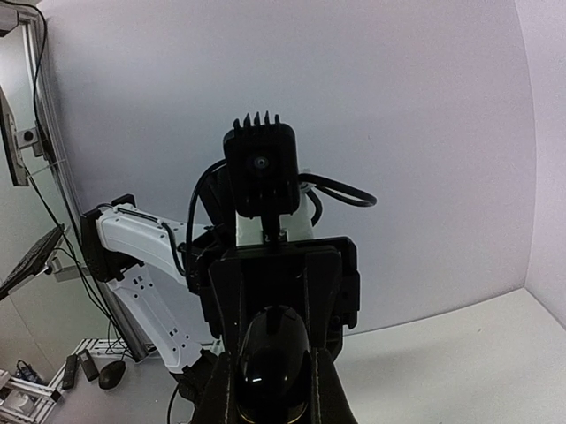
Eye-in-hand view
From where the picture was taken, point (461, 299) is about 63.2 cm away.
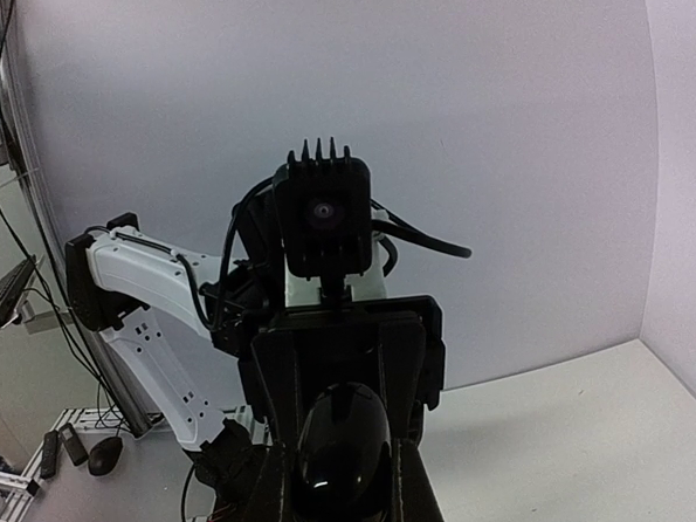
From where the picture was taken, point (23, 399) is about 116.9 cm away.
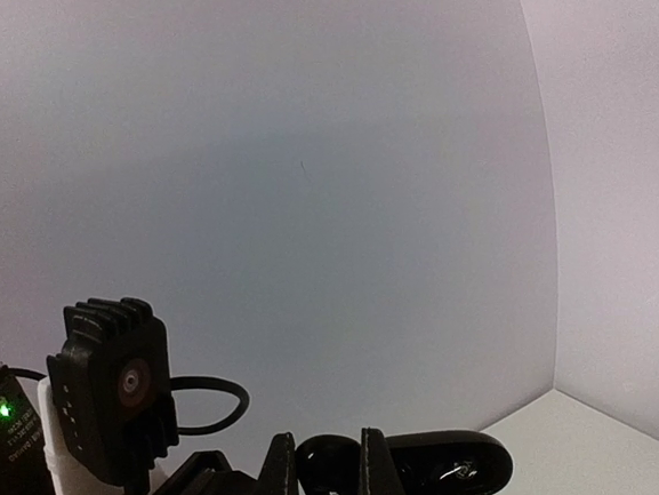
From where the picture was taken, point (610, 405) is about 50.1 cm away.
